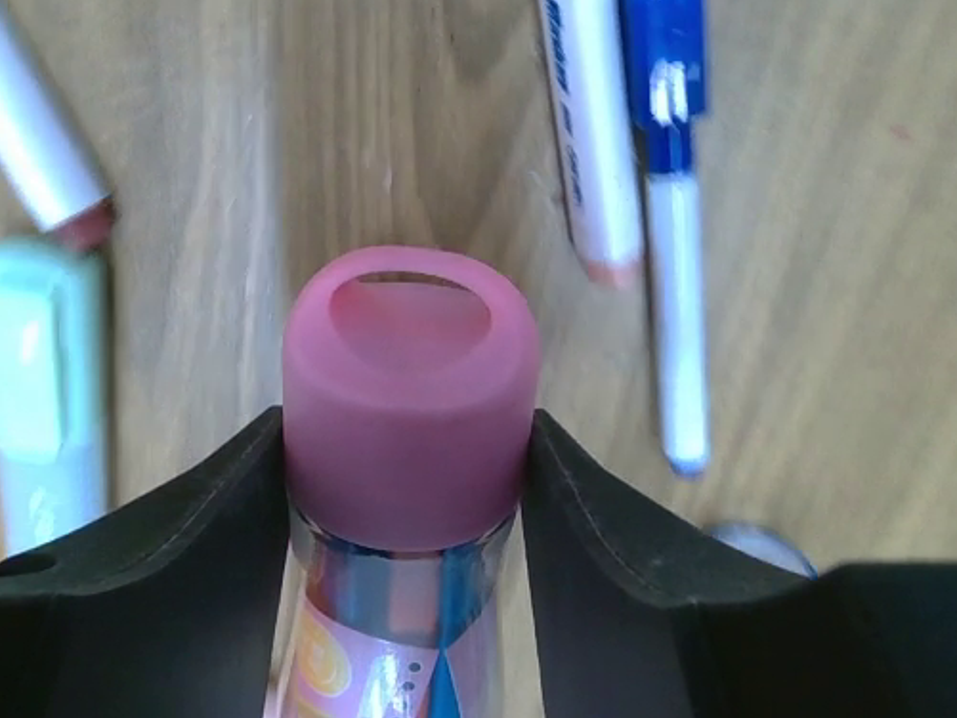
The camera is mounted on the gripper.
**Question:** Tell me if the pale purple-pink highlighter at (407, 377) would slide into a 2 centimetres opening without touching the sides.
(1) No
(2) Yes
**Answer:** 1

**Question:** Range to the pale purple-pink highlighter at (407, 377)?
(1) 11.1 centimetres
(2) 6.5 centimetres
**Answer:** 1

